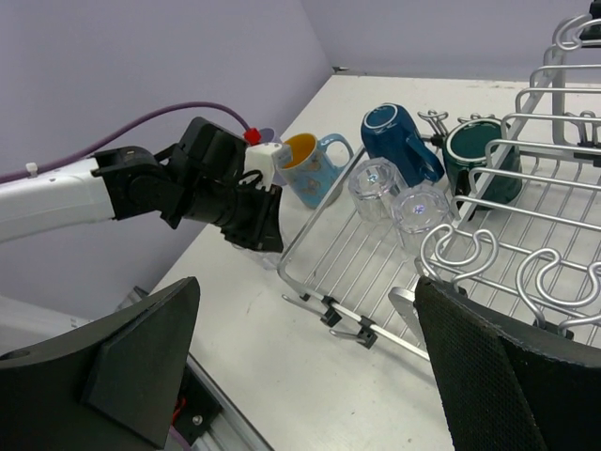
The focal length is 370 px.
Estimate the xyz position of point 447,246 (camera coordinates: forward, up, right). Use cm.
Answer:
(25.0, -1.0, 9.5)

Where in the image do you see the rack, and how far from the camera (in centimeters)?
(324, 246), 62.9 centimeters

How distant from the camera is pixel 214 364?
59.6cm

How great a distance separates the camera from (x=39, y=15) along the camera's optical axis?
0.56 metres

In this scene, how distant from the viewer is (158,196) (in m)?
0.41

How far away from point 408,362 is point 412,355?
0.033 feet

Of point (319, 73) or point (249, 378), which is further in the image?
point (319, 73)

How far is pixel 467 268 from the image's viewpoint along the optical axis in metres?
0.47

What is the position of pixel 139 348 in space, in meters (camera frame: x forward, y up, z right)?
(0.097, -0.031, -0.044)

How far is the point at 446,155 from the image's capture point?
0.44 metres

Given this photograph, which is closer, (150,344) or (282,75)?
(150,344)

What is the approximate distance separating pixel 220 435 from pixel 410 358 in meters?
0.29

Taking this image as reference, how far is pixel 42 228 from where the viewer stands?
35.9 centimetres

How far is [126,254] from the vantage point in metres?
0.76

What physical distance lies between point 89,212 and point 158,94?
0.42 m

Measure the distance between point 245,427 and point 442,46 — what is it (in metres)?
0.75

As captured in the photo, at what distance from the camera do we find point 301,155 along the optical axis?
65.3 cm

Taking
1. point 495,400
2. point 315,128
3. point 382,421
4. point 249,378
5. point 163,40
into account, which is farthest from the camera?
point 315,128
